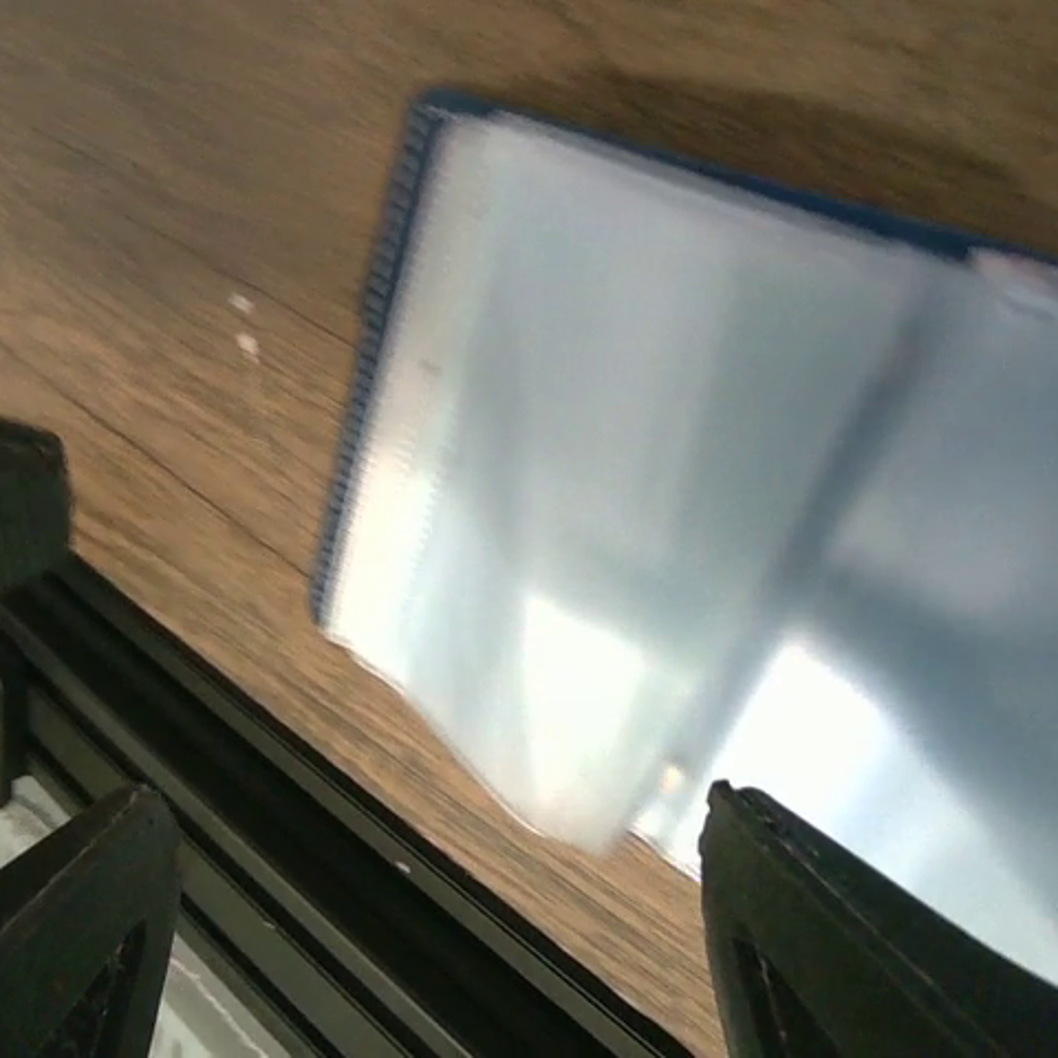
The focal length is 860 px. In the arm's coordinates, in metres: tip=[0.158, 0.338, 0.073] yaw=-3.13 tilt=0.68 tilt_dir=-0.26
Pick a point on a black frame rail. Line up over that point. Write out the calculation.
Black frame rail: at (364, 946)
Spot straight below the gripper: (613, 702)
Offset right in the picture: about -0.069 m
Offset up in the picture: about -0.094 m
Picture right, in the arm's axes = (cos(yaw), sin(yaw)) = (cos(-3.13), sin(-3.13)) = (-1.000, -0.012)
Picture up, in the arm's axes = (-sin(yaw), cos(yaw)) = (0.012, -1.000)
Move = offset right * picture right + offset up * picture up = -0.069 * (-1.000, -0.012) + (-0.094) * (0.012, -1.000) = (0.068, 0.095) m
Target = tip + move = (0.158, 0.338) + (0.068, 0.095) = (0.226, 0.433) m
Length of the move = sqrt(0.068^2 + 0.095^2) = 0.117 m
Lined up already (within 0.02 m)? 0.117 >= 0.02, so no
